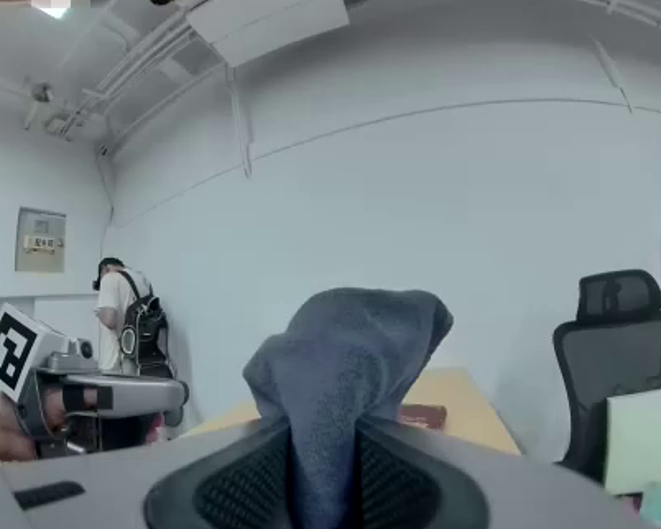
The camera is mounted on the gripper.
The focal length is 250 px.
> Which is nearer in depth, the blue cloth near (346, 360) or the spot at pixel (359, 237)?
blue cloth near (346, 360)
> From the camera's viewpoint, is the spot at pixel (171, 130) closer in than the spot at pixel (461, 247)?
No.
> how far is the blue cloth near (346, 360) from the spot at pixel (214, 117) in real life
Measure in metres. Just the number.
2.30
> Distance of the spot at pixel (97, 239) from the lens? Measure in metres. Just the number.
1.95
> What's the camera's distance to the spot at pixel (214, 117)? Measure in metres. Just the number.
1.78
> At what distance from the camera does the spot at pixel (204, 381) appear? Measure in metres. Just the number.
1.53
